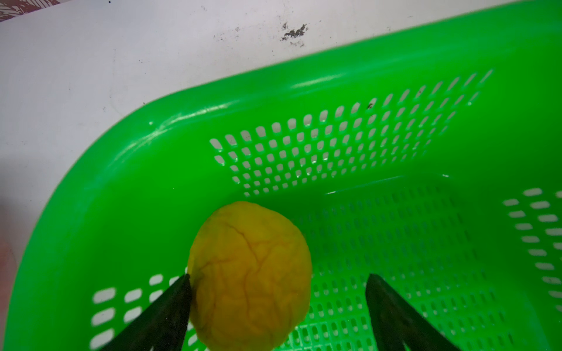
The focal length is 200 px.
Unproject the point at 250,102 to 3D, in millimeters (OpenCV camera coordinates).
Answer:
(-12, -26, 77)

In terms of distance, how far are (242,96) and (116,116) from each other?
7.96 inches

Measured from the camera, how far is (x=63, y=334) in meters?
0.070

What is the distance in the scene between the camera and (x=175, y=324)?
0.253 ft

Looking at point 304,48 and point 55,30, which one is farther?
point 55,30

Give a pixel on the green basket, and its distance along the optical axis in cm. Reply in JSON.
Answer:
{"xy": [274, 97], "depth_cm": 7.7}

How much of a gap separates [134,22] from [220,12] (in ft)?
0.356

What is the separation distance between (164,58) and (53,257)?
0.692ft

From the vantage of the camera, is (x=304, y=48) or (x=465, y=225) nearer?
(x=465, y=225)

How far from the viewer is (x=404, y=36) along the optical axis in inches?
2.93

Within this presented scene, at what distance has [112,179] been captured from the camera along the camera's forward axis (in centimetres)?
8.0

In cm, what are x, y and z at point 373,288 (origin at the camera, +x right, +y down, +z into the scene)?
(4.1, 4.8, 8.6)

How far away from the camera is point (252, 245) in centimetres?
8.4

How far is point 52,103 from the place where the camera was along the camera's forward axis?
0.218 metres

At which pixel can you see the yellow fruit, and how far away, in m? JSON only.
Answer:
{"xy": [249, 274], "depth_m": 0.081}

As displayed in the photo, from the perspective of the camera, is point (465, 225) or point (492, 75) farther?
point (465, 225)

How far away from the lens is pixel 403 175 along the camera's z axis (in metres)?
0.151

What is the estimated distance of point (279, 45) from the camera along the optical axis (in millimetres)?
204

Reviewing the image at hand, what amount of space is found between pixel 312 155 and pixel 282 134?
2.8 cm
